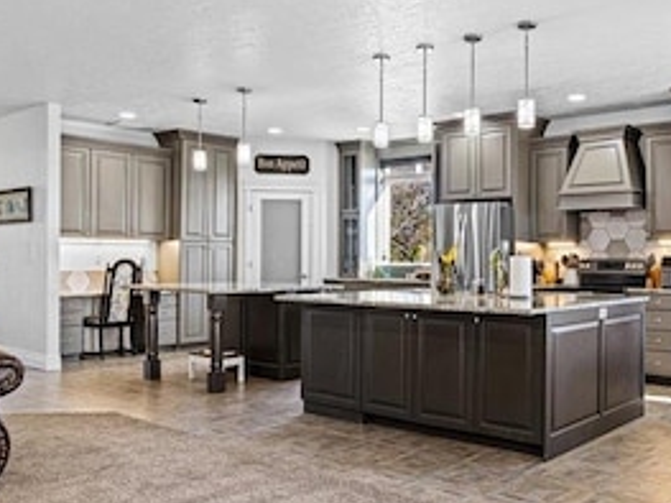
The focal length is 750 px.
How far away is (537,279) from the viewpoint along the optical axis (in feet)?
25.5

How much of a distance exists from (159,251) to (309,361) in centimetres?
480

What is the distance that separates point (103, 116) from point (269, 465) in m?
5.52

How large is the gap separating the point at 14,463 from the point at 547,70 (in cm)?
460

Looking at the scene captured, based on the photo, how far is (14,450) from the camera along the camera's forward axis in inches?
181

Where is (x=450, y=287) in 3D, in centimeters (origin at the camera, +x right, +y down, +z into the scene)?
(93, 28, 584)

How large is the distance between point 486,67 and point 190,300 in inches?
196

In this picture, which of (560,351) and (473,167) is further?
(473,167)

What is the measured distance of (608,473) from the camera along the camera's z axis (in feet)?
12.2

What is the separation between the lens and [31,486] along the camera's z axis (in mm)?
3848

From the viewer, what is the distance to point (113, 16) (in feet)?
16.8

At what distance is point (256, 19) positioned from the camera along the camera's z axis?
16.5ft

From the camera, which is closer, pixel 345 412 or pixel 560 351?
pixel 560 351

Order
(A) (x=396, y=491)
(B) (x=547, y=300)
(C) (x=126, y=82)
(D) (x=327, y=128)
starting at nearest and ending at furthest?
1. (A) (x=396, y=491)
2. (B) (x=547, y=300)
3. (C) (x=126, y=82)
4. (D) (x=327, y=128)

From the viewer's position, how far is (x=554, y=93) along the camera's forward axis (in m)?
6.73

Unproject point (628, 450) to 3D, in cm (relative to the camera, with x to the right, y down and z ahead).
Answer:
(173, 117, 415)

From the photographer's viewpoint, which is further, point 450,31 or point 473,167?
point 473,167

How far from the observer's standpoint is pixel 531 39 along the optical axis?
16.9 ft

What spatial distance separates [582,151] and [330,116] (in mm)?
2727

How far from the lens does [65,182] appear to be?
340 inches

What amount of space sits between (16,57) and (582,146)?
16.1 feet

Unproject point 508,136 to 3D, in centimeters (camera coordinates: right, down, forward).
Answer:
(182, -118, 763)

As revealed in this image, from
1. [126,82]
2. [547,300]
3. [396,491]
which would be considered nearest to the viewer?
[396,491]
